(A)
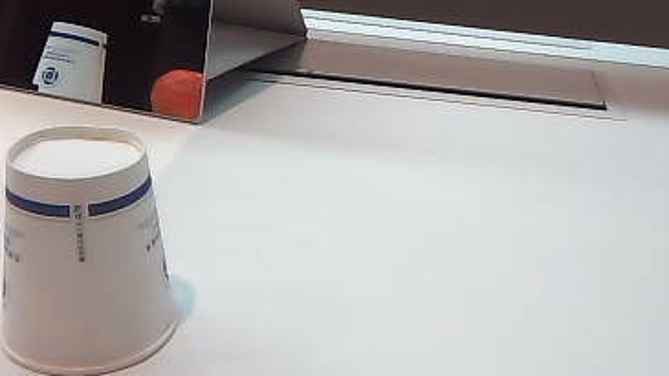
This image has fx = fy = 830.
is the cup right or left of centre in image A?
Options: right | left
left
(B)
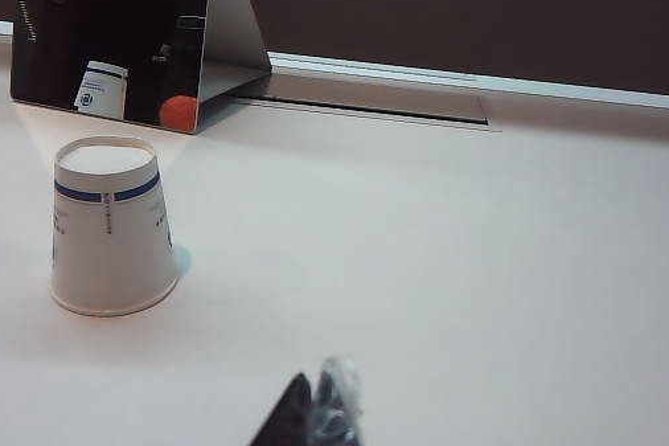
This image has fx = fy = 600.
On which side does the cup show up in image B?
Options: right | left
left
